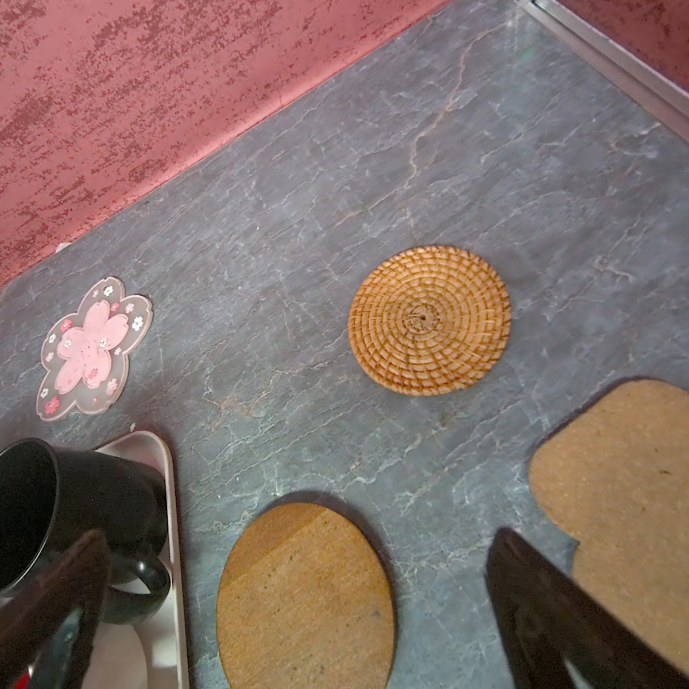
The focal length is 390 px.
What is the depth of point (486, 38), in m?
0.352
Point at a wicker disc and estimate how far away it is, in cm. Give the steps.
Pixel: (431, 305)
Edges: (349, 320), (510, 320)
Size in pixels = 510 - 349 = 161 px
Physical size ≈ 10.5 cm
Depth = focal length · physical size / size in pixels = 390 · 10.5 / 161 = 25.4 cm
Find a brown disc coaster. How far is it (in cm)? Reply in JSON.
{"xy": [305, 613], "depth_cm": 22.0}
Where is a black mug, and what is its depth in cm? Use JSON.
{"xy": [6, 515], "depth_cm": 25.3}
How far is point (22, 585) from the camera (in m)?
0.204
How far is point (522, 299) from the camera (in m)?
0.250
